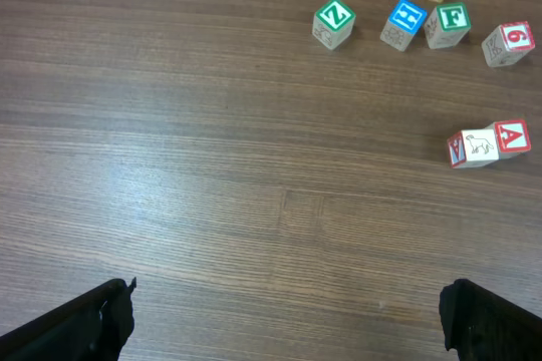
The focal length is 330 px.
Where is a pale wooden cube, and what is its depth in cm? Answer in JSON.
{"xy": [509, 43], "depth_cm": 31.0}
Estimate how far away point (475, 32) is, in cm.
34.7
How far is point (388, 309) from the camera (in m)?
0.291
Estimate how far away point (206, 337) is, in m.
0.286
